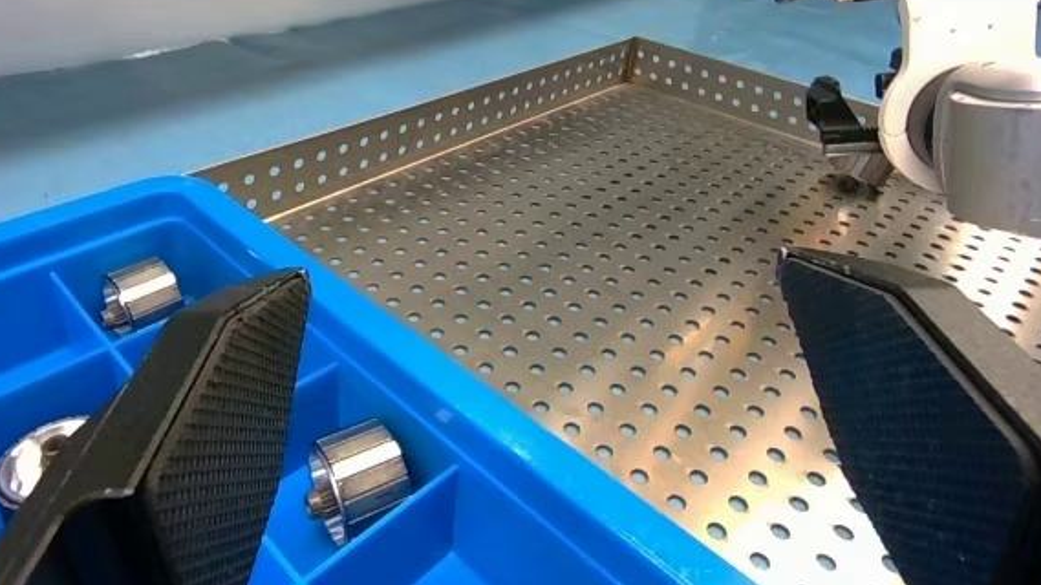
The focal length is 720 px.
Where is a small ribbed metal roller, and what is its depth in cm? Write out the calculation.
Location: (357, 461)
Endpoints: (307, 509), (397, 443)
Size in pixels = sqrt((397 - 307)^2 + (509 - 443)^2) = 112 px
Real size: about 3.0 cm
Distance = focal length * real size / size in pixels = 720 * 3.0 / 112 = 19.3 cm
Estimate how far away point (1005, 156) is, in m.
0.25
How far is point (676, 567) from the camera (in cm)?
15.5
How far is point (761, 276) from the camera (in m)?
0.36
